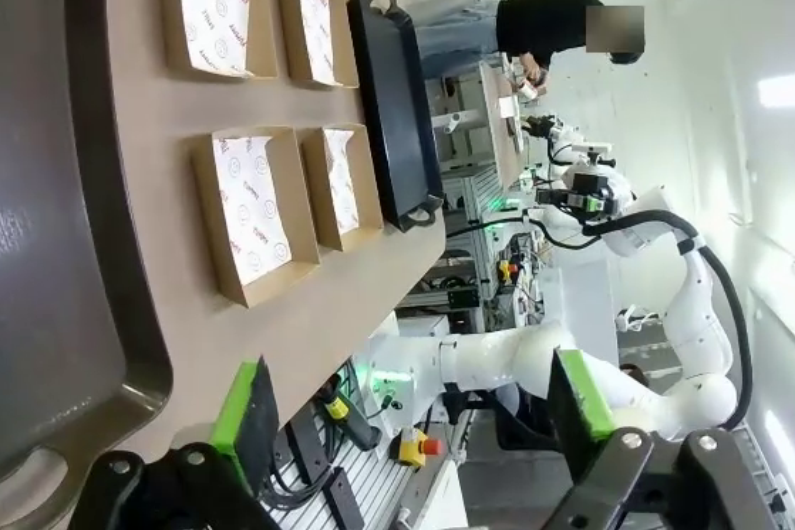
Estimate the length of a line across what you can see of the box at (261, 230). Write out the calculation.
Real size ≈ 15.1 cm
Edges: (241, 130), (274, 295)
Size in pixels = √((274 - 241)² + (295 - 130)²) = 168 px
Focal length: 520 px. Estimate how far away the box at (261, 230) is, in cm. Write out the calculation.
Distance = focal length · real size / size in pixels = 520 · 15.1 / 168 = 46.7 cm
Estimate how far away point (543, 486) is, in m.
3.585
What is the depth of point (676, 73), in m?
4.044
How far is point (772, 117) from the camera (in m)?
2.739
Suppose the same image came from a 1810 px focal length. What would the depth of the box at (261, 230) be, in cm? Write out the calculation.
Distance = focal length · real size / size in pixels = 1810 · 15.1 / 168 = 162.7 cm
